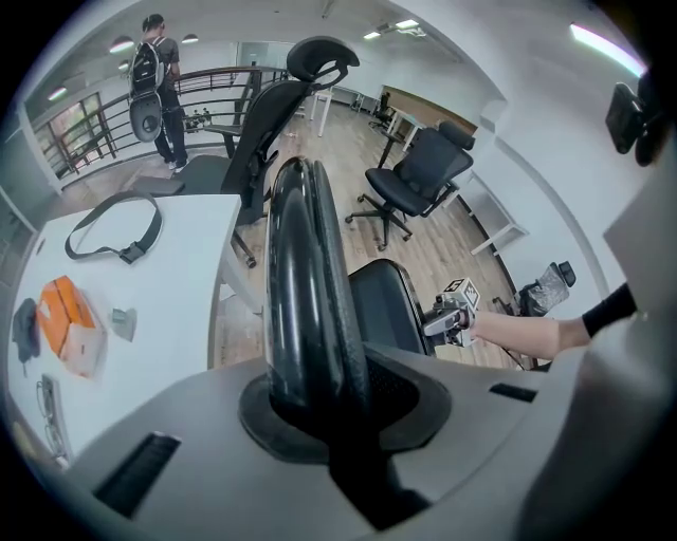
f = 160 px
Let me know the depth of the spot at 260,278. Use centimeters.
About 94.8 centimeters.
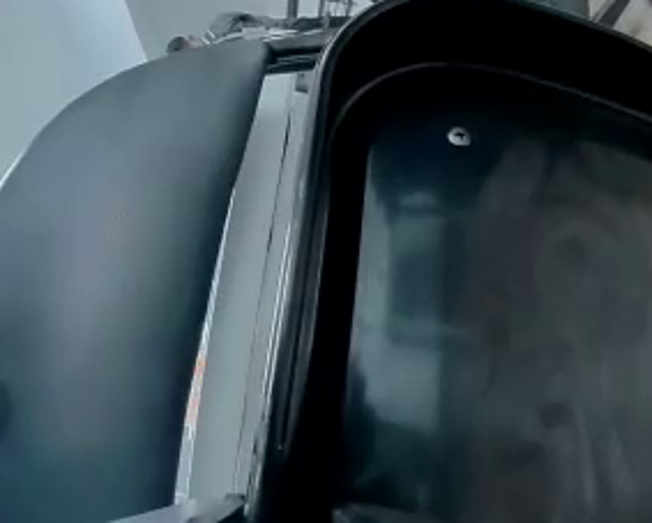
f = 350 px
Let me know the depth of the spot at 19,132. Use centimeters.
About 257.9 centimeters.
